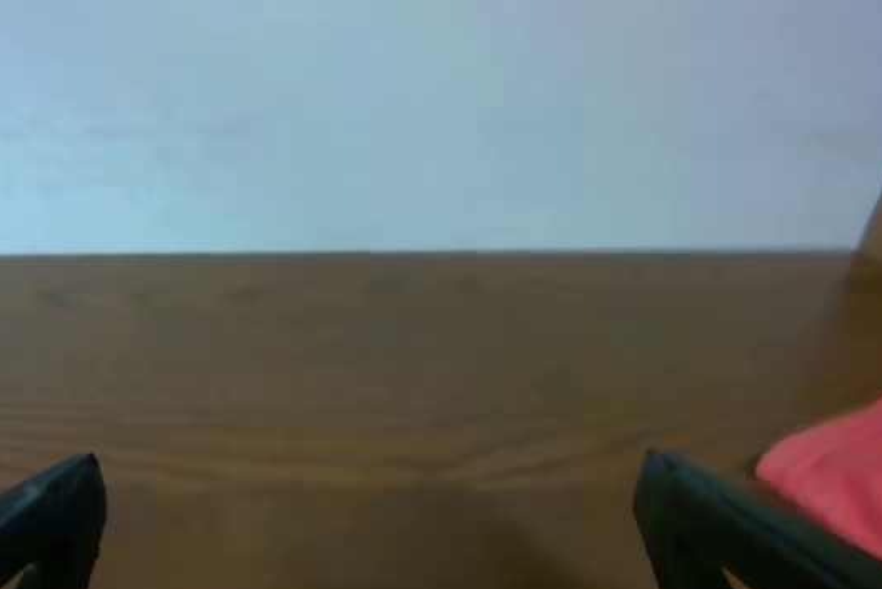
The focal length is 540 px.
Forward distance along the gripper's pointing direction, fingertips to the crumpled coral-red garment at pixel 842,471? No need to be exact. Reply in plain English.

Counting only the direction the gripper points, the crumpled coral-red garment at pixel 842,471 is ahead of the jaw tips by 17 cm.

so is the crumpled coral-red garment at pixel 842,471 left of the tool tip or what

No

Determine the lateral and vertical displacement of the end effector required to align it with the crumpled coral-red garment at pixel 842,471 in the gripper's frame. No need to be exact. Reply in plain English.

The in-plane displacement from the gripper axis to the crumpled coral-red garment at pixel 842,471 amounts to 28 cm to the right and 15 cm down.

